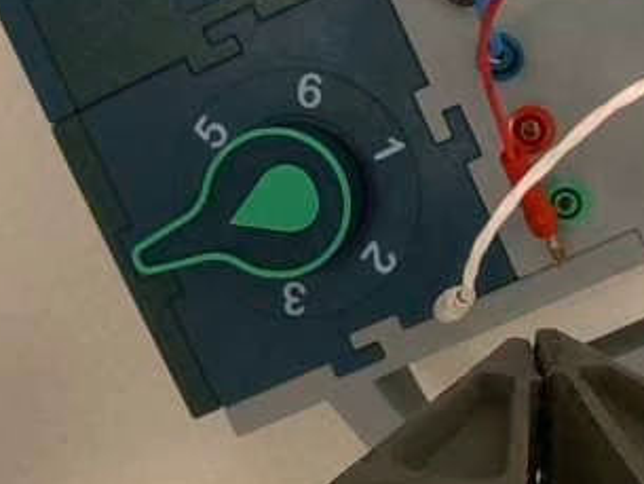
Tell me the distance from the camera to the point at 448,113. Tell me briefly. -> 0.258 m from the camera.
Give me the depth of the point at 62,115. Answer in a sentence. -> The depth is 0.287 m.
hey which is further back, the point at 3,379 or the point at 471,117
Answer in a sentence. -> It's the point at 3,379.
